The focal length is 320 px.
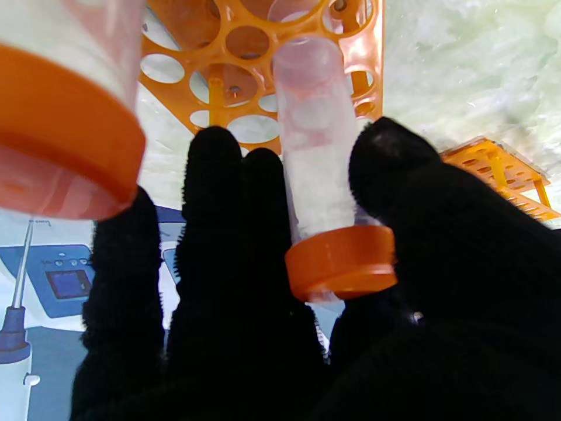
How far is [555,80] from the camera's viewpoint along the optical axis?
0.237m

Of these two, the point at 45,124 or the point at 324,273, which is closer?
the point at 45,124

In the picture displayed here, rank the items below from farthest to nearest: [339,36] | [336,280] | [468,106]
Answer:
[468,106], [339,36], [336,280]

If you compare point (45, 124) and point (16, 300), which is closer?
point (45, 124)

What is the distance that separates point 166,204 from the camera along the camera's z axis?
422 millimetres

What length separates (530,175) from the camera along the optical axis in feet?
1.312

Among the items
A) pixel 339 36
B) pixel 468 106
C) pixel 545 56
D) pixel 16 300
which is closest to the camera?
pixel 339 36

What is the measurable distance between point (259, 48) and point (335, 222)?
0.257ft

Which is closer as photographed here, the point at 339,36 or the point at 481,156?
the point at 339,36

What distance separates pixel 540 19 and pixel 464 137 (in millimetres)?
135

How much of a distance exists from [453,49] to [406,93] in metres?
0.044

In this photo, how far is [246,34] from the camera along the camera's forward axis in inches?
4.67

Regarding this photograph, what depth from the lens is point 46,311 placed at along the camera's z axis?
16.12 inches

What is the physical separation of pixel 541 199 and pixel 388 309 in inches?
17.25

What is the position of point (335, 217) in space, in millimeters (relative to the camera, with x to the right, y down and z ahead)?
(16, 2, 95)

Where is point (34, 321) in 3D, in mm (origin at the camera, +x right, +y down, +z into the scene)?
(-314, 142, 397)

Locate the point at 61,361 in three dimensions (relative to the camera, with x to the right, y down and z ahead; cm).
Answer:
(-28.5, 19.7, 40.6)

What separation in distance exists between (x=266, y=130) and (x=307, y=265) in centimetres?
20.6

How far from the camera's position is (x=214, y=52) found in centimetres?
12.2

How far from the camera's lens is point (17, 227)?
41.0 cm

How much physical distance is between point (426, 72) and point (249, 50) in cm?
14.8

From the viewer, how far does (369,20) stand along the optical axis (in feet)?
0.374

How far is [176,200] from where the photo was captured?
417 millimetres
